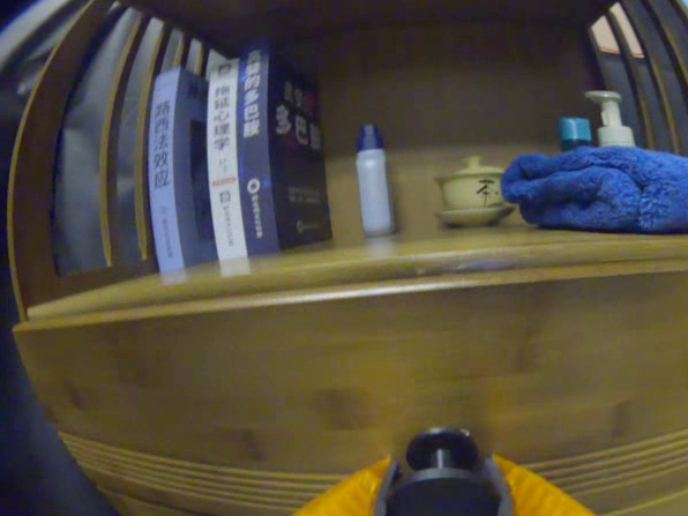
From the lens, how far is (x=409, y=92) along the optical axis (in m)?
0.456

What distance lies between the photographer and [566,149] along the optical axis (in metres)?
0.356

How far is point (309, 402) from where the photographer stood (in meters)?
0.131

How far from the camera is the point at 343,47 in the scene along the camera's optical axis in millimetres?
470

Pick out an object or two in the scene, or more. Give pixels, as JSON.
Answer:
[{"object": "countertop", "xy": [339, 262]}, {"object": "drawer knob", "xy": [442, 454]}]

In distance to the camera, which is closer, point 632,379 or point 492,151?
point 632,379

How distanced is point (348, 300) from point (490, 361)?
0.053 meters

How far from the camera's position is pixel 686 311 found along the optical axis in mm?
92

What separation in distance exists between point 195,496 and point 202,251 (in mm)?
264

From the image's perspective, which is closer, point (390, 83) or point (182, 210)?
point (182, 210)

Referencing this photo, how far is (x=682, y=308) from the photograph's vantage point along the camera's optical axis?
0.093m

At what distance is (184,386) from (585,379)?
0.526ft

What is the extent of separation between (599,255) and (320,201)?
1.243 feet

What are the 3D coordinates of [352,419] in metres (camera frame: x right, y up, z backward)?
(0.001, -0.067, -0.127)

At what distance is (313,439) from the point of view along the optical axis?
5.23 inches

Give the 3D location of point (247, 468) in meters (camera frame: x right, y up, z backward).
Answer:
(-0.051, -0.104, -0.143)

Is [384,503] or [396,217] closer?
[384,503]

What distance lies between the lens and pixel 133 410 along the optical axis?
0.155 metres
